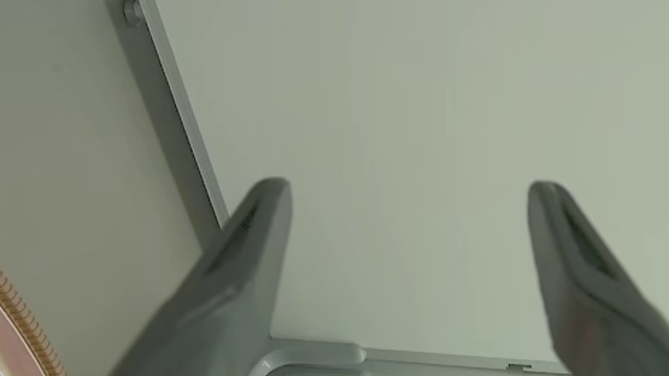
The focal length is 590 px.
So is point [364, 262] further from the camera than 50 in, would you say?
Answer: no
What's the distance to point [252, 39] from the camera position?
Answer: Roughly 67.7 cm from the viewpoint.
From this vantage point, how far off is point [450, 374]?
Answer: Looks like 95.3 cm.
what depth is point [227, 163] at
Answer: Maybe 80.2 cm.
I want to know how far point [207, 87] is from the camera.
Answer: About 73.4 cm from the camera.
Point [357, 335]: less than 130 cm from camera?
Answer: yes
